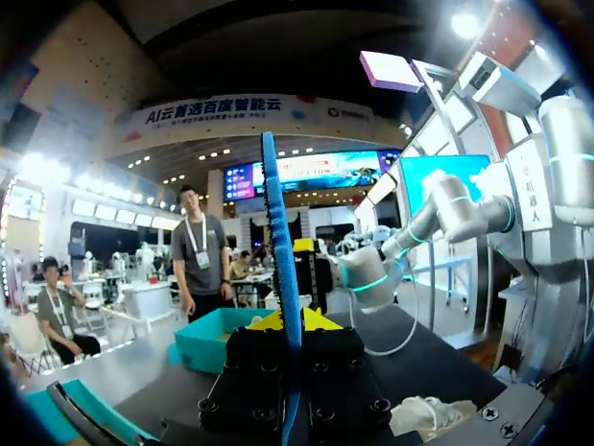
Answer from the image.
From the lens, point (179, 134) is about 15.6 feet away.
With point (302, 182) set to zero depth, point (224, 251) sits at -17.3 feet.
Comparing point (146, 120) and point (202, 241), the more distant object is point (146, 120).
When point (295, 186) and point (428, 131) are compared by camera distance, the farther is point (295, 186).
